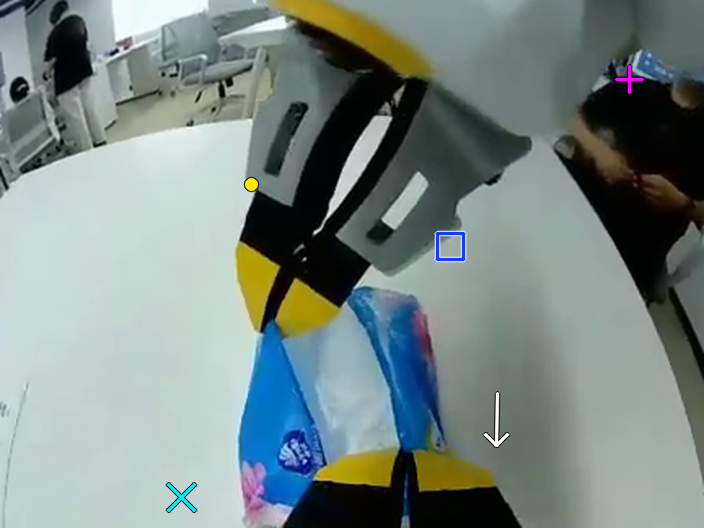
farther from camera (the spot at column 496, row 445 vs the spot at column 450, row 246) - The spot at column 450, row 246
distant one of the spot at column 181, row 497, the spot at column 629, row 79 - The spot at column 629, row 79
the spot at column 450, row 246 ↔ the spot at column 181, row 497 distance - 27.4 cm
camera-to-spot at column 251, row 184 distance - 11.6 cm
